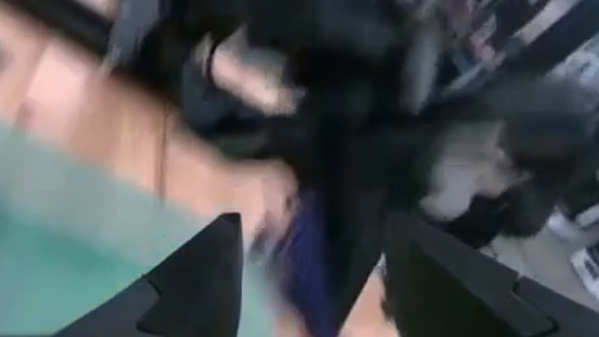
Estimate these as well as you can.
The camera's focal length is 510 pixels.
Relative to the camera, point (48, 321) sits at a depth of 0.330 m.
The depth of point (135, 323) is 0.061 m.
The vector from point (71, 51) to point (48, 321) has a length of 0.304 m.
